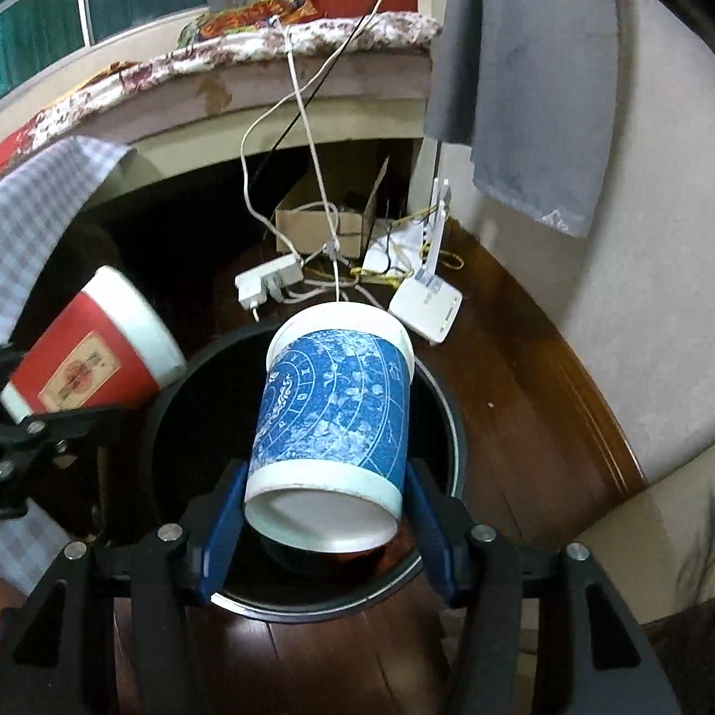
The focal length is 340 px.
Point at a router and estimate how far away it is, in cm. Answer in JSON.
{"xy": [424, 307], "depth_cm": 58.2}
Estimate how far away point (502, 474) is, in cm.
43.9
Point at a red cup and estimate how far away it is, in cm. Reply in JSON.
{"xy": [95, 352], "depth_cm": 12.0}
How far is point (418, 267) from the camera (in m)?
0.658
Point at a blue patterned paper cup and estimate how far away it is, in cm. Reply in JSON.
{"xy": [336, 413], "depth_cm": 10.5}
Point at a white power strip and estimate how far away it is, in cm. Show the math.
Pixel: (271, 278)
Endpoints: (237, 297), (301, 270)
Size in pixels = sqrt((301 - 237)^2 + (297 - 270)^2) = 69 px
Actual size ≈ 13.7 cm
Distance = focal length * actual size / size in pixels = 340 * 13.7 / 69 = 67.5 cm
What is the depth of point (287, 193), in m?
0.728
